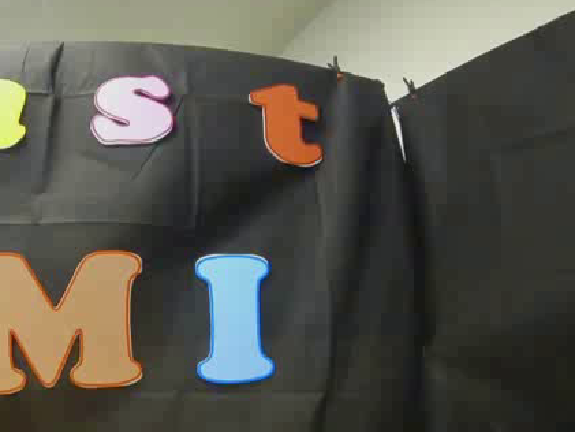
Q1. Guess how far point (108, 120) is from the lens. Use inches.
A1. Around 36.0 inches.

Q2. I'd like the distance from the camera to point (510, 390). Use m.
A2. About 0.816 meters from the camera.

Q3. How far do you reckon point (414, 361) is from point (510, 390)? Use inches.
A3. About 9.6 inches apart.

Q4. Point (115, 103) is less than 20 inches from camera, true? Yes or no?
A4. no

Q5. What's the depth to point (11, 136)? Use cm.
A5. 84.0 centimeters or so.

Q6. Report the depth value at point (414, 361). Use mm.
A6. It's roughly 960 millimeters from the lens.

